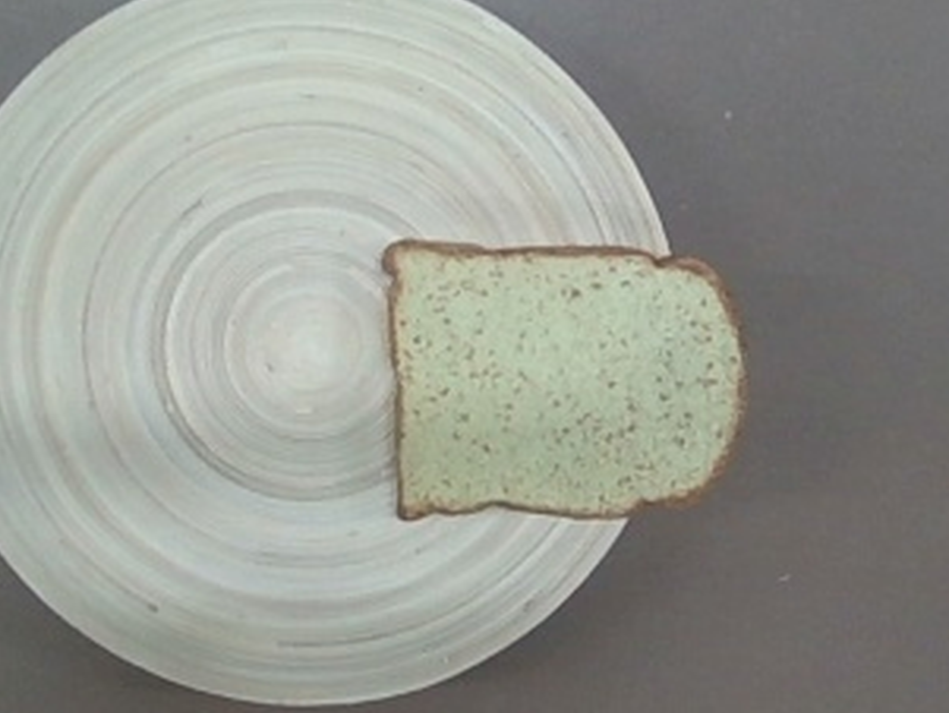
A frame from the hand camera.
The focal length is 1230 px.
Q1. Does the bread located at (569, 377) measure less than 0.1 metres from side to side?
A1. Nope.

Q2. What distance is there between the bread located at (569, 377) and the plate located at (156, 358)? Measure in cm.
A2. Around 17.2 centimetres, point to point.

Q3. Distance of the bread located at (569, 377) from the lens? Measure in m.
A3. 0.490 metres from the camera.

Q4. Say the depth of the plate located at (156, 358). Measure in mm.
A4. It's roughly 509 millimetres from the lens.

